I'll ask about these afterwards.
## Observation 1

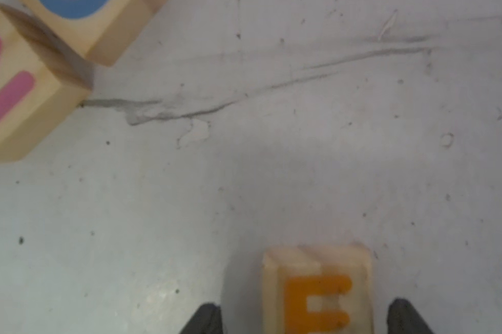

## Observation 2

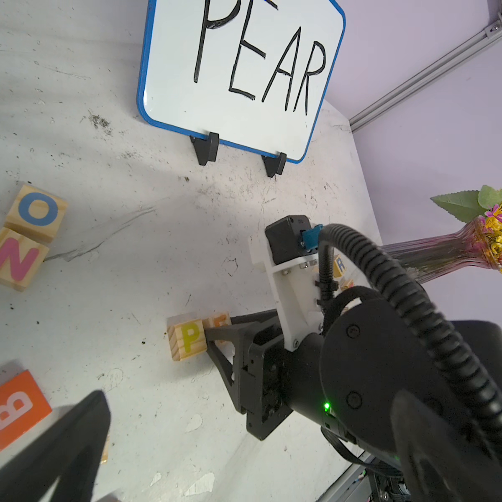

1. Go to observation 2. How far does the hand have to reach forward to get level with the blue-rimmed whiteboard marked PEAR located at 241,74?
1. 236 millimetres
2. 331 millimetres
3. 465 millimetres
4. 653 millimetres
2. 331 millimetres
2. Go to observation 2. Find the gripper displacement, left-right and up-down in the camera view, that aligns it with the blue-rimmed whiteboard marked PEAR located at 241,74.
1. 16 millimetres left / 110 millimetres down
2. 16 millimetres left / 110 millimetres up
2. 16 millimetres left / 110 millimetres up
